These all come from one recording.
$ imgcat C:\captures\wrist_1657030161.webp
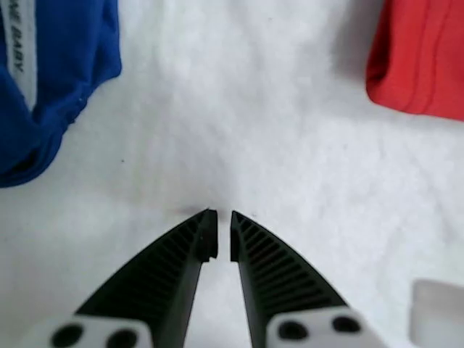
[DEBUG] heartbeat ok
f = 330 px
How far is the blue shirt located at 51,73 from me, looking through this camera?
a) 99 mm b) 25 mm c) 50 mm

a) 99 mm

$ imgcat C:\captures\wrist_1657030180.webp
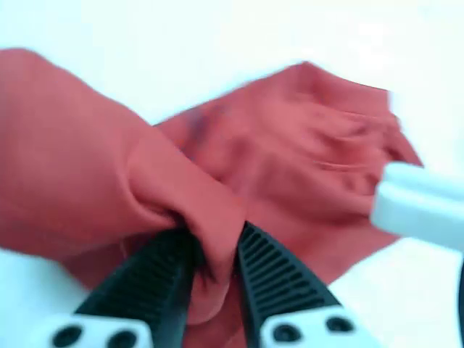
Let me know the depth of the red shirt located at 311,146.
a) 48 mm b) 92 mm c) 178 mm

c) 178 mm

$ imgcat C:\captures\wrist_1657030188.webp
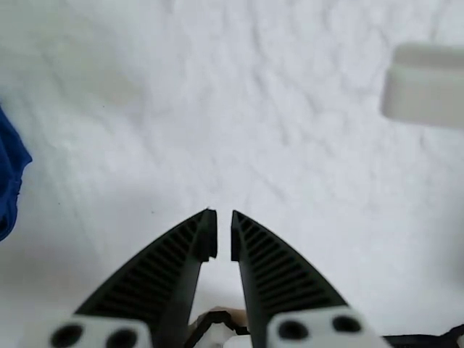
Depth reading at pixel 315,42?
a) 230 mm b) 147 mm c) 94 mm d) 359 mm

b) 147 mm

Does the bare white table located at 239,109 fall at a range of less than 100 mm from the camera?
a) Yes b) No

b) No

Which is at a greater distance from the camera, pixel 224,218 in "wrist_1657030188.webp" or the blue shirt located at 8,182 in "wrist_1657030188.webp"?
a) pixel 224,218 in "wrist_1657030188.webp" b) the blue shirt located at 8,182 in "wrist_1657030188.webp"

a) pixel 224,218 in "wrist_1657030188.webp"

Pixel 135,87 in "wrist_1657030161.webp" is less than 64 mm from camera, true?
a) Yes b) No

b) No

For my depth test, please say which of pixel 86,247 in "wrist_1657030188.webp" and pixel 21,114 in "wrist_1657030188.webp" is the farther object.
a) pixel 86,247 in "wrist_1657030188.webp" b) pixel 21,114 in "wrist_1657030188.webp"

a) pixel 86,247 in "wrist_1657030188.webp"

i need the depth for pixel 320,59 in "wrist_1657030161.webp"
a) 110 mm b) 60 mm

a) 110 mm

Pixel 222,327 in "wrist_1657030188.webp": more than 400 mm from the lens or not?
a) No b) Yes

a) No

